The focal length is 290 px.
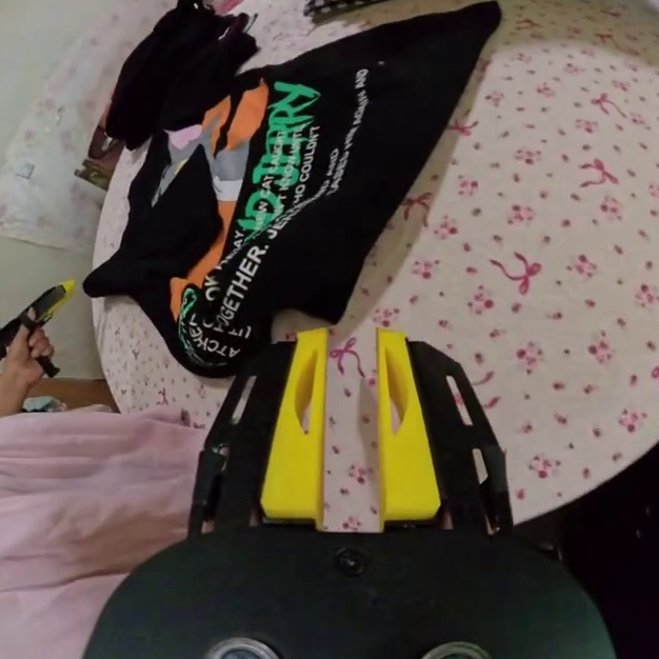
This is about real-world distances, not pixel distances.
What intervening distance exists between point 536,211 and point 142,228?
0.558 metres

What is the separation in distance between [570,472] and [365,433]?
155 mm

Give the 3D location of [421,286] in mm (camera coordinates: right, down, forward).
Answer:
(69, -32, 213)

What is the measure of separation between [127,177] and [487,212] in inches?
32.91

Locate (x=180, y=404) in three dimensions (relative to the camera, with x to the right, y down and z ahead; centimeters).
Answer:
(-19.3, 9.6, 34.7)

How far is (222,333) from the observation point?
254mm

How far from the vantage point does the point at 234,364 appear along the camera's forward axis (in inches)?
10.97

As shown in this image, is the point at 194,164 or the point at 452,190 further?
the point at 194,164

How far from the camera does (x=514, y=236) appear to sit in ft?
0.596

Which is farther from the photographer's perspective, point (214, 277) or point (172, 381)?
point (172, 381)

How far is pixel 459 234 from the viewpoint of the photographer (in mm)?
203

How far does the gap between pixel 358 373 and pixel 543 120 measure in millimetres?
272

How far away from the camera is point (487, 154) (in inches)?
7.70

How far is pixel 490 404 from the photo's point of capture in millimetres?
178

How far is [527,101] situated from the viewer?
178 millimetres

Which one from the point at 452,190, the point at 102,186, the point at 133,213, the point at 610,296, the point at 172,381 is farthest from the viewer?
the point at 102,186

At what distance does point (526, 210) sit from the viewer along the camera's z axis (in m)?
0.178

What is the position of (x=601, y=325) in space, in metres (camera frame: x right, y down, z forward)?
(0.182, -0.003, 0.145)

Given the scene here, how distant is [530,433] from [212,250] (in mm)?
375

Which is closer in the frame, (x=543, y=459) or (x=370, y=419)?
(x=543, y=459)

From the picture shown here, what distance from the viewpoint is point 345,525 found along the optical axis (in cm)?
21.9

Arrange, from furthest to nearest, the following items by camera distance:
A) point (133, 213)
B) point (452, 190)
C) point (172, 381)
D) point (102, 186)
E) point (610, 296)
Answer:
point (102, 186), point (133, 213), point (172, 381), point (452, 190), point (610, 296)

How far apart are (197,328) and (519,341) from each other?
0.873ft
